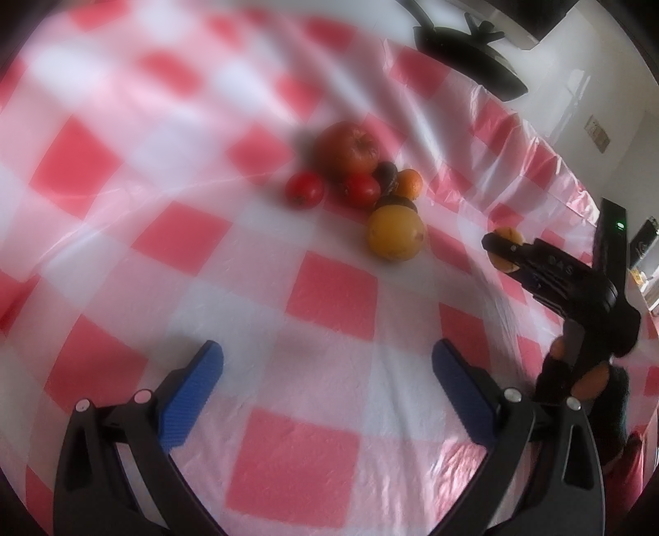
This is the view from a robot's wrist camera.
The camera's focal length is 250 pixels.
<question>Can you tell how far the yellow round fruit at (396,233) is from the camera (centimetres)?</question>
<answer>About 17.7 cm</answer>
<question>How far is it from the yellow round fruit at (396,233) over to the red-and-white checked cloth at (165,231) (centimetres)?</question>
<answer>About 16.4 cm</answer>
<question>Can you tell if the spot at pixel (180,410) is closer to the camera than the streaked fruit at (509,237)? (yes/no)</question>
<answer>Yes</answer>
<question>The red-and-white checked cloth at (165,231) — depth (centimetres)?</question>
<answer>About 14.7 cm</answer>
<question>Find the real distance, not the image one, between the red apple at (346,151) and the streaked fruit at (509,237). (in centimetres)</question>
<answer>About 17.6 cm</answer>
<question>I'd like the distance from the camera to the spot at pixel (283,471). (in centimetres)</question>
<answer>About 8.8 cm</answer>
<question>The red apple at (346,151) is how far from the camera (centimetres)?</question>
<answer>About 21.3 cm</answer>
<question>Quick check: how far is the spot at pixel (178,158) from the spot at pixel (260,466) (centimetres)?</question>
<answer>About 19.8 cm</answer>
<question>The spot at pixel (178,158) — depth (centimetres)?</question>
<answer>About 14.8 cm</answer>
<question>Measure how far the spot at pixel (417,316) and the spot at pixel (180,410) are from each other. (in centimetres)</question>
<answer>About 16.0 cm</answer>
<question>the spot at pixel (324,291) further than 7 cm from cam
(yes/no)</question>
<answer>Yes</answer>
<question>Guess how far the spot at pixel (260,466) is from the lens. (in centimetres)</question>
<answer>About 8.6 cm</answer>
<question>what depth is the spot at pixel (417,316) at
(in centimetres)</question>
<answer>About 17.6 cm</answer>
